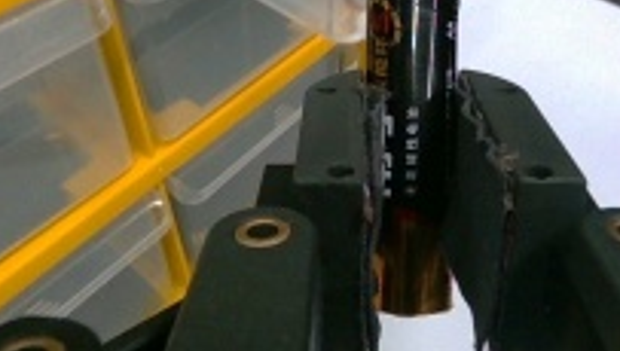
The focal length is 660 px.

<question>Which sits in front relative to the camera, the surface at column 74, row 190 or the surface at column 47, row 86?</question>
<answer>surface at column 47, row 86</answer>
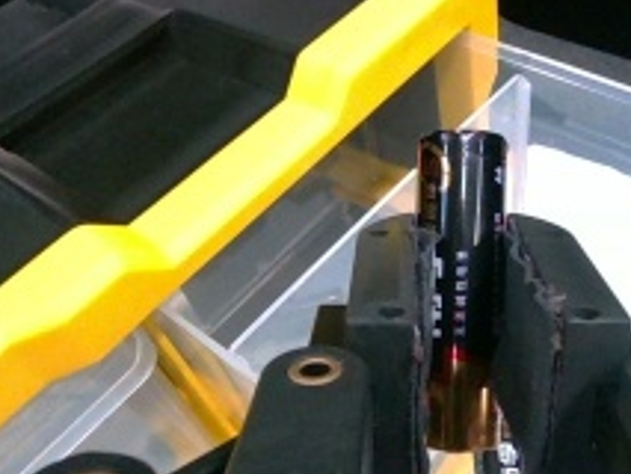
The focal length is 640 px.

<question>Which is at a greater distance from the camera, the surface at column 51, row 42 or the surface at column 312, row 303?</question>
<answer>surface at column 51, row 42</answer>
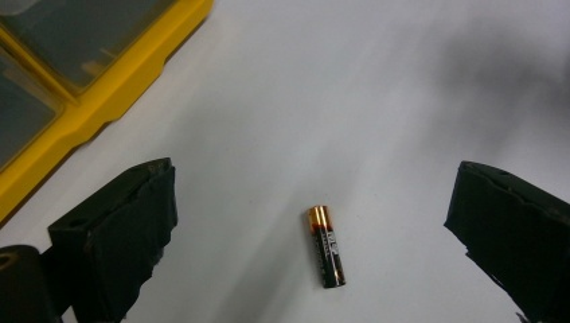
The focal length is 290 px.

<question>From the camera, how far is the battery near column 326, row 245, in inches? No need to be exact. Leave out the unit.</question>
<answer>7</answer>
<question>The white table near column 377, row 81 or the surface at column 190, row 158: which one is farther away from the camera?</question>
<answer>white table near column 377, row 81</answer>
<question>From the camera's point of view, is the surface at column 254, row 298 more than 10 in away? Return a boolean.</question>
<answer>False</answer>
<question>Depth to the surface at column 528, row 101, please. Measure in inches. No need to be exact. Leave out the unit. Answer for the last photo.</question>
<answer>10</answer>
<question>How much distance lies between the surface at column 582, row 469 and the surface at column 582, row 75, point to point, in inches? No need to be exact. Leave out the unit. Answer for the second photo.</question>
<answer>5</answer>
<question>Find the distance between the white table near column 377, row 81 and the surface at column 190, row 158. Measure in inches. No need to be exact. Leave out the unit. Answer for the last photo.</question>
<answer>6</answer>
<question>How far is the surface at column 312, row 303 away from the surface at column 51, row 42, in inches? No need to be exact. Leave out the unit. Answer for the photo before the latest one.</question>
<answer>4</answer>
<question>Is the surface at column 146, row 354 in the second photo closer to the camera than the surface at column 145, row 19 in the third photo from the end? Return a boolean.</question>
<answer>True</answer>
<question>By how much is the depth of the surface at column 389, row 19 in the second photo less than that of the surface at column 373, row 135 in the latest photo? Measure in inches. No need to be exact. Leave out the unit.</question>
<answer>2</answer>
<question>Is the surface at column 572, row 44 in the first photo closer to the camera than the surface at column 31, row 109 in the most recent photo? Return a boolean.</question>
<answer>False</answer>
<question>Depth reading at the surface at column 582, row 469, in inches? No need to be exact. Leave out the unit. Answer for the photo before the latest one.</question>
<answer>3</answer>
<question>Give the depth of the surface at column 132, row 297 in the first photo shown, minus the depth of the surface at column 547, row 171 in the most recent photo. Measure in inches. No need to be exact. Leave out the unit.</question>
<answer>3</answer>
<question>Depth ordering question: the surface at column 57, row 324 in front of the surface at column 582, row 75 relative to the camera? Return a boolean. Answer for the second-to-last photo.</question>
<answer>True</answer>
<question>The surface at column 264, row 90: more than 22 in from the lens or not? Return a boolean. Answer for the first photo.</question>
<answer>False</answer>
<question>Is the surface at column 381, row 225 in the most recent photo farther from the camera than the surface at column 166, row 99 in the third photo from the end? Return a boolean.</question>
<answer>False</answer>
